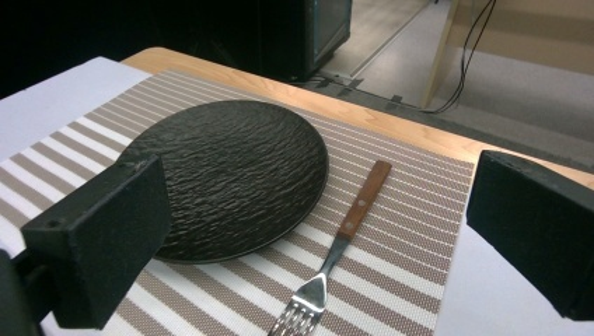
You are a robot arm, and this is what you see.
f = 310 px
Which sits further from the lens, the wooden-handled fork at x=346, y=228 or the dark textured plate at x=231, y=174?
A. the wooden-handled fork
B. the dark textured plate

B

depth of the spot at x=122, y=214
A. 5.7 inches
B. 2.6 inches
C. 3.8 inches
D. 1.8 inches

B

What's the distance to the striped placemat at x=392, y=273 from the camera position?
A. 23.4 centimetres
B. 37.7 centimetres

A

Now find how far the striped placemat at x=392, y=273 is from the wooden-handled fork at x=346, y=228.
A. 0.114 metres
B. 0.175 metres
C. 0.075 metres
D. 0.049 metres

D

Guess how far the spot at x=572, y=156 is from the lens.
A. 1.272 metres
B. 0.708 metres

A

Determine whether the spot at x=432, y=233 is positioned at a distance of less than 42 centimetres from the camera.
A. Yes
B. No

A

